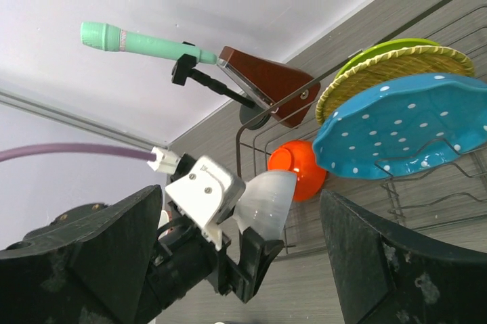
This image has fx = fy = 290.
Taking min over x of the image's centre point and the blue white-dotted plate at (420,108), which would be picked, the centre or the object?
the centre
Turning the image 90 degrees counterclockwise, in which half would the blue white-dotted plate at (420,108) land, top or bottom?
top
